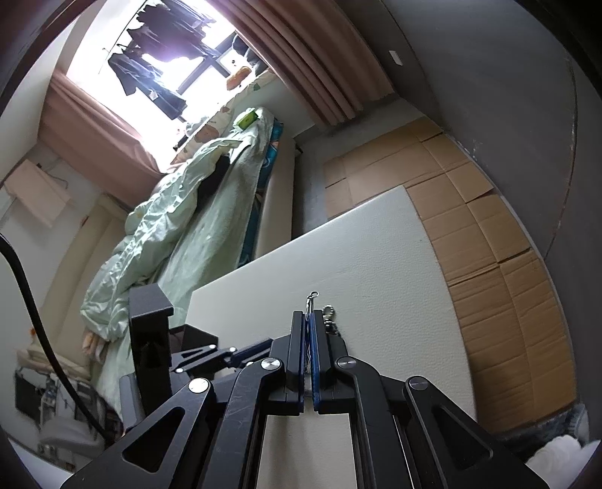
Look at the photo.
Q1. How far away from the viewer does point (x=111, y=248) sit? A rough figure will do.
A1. 174 cm

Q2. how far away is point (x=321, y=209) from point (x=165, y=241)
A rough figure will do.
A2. 69 cm

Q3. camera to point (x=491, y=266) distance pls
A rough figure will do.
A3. 48 cm

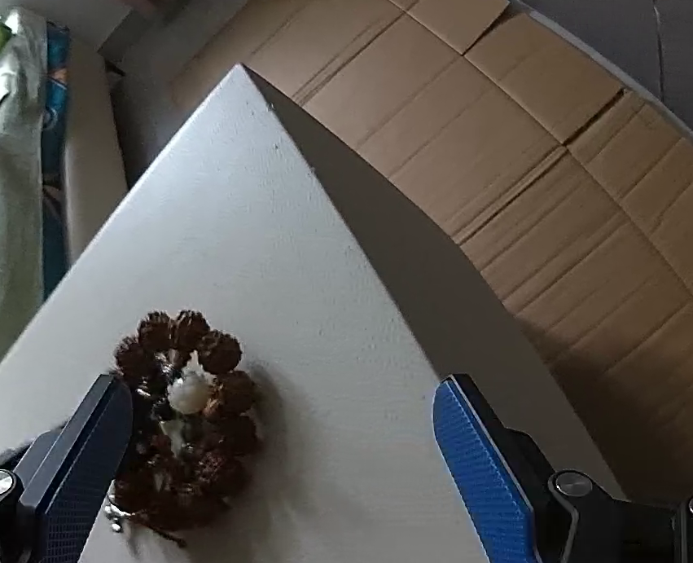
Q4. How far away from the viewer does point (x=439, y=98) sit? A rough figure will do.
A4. 73 cm

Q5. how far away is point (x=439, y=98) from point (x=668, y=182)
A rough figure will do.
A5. 37 cm

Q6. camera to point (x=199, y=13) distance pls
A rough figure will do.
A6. 129 cm

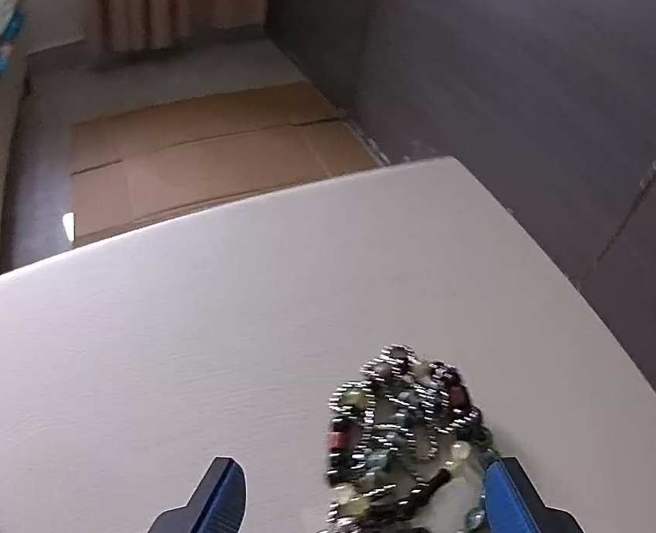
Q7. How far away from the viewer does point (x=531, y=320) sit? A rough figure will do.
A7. 22 cm

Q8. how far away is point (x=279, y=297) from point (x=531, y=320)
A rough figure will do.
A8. 12 cm

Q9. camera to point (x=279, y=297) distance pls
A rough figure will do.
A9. 21 cm

